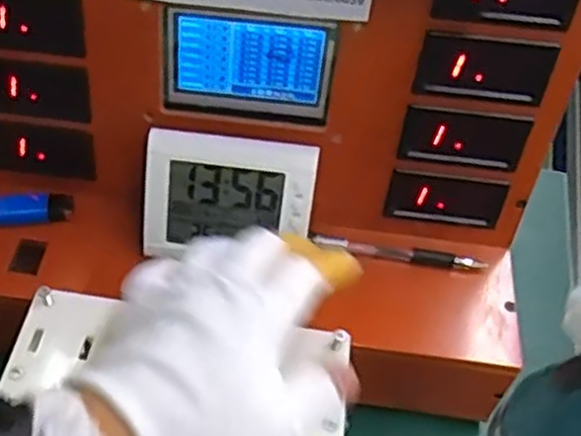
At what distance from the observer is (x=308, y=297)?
0.34m

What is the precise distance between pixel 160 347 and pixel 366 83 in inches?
9.86

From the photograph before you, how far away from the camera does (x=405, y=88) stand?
1.595ft

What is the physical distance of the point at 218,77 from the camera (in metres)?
0.50

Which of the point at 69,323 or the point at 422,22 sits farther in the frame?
the point at 422,22

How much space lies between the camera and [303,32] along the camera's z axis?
476mm

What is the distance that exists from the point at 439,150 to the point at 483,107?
41 millimetres

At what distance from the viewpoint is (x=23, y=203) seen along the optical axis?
54.2 cm

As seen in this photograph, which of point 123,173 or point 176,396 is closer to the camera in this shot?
point 176,396

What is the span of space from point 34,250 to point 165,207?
0.12 meters

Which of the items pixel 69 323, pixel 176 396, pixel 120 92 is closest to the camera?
pixel 176 396

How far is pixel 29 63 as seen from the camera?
0.50m

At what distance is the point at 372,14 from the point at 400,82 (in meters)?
0.05

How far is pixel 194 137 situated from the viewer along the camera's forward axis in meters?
0.49

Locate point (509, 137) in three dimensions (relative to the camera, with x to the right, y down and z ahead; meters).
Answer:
(0.141, -0.051, 0.503)

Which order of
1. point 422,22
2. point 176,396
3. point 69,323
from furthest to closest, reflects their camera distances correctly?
1. point 422,22
2. point 69,323
3. point 176,396

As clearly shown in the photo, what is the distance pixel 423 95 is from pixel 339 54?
60mm

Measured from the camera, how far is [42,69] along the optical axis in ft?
1.65

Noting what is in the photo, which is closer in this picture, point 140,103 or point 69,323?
point 69,323

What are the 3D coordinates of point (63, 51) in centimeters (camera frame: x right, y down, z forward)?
(-15.2, -11.2, 49.4)

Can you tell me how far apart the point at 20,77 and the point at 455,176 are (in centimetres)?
30.6

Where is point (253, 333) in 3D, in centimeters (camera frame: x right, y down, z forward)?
(-1.5, 4.8, 30.8)

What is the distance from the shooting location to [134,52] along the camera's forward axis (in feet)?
1.60
